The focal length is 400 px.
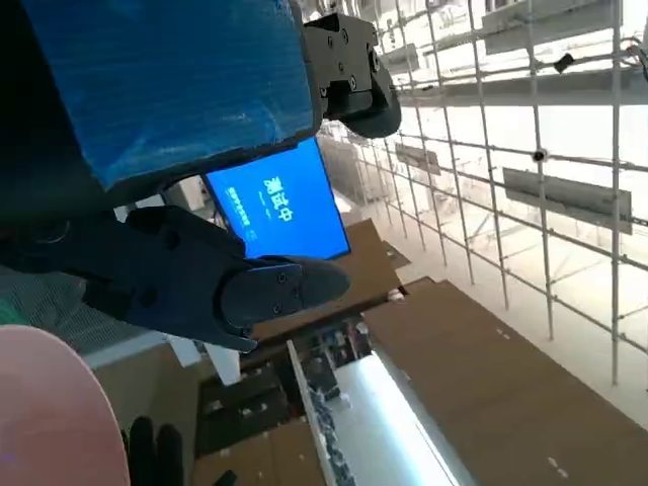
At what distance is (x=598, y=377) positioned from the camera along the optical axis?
276.3cm

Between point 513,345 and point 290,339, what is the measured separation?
1.836m

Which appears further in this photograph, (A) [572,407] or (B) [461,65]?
(B) [461,65]

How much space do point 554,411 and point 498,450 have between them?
0.471 m

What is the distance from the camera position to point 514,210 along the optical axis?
11.393 ft

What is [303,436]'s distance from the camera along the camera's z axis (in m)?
2.710

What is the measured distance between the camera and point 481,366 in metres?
2.908

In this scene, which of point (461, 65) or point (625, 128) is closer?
point (625, 128)

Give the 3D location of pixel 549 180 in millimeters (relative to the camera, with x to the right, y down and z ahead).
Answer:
(1733, -496, 3015)

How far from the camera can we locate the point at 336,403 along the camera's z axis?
3177 mm

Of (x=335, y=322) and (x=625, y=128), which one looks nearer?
(x=625, y=128)

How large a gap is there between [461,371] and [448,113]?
2.432 meters

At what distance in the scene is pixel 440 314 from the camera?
11.414ft

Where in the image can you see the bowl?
[51,415]

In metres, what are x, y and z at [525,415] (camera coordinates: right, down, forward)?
(1.291, 1.080, 2.498)

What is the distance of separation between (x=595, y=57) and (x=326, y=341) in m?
2.860

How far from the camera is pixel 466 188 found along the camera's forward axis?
401.0 centimetres

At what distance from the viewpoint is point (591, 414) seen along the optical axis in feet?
7.977
